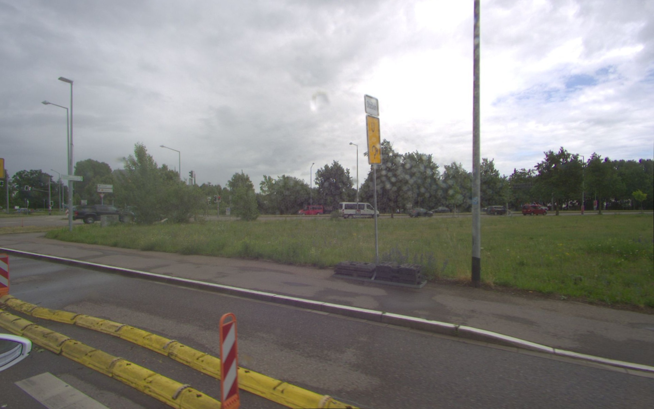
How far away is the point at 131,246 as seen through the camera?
12.3 metres

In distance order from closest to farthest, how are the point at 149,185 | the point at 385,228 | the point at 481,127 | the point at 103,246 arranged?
the point at 481,127 → the point at 103,246 → the point at 385,228 → the point at 149,185

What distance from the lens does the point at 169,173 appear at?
7069 cm

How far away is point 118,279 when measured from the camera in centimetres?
752

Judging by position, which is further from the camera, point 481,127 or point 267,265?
point 267,265

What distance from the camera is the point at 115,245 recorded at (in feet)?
42.1

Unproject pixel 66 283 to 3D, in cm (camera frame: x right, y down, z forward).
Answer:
(-549, 147, 704)

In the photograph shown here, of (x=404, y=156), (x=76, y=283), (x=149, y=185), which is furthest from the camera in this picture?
(x=404, y=156)

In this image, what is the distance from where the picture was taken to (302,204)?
7442 centimetres

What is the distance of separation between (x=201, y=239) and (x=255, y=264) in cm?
557

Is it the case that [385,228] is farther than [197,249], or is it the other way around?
[385,228]

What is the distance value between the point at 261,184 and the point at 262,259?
206 ft

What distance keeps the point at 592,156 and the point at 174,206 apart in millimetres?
65304

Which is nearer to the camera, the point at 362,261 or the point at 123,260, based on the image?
the point at 362,261

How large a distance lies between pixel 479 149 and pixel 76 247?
1383 cm

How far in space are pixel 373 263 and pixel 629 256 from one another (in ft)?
21.9

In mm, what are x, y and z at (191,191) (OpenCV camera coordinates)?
(-11126, -1500, 27351)

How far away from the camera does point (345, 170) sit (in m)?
71.8

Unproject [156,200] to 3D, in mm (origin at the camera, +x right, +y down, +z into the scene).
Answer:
(-13102, -767, 25658)

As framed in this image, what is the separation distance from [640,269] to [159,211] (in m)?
26.9

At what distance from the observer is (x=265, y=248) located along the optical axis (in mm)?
10310

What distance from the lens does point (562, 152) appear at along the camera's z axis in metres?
52.1

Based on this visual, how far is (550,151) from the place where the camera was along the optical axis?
55.3 metres
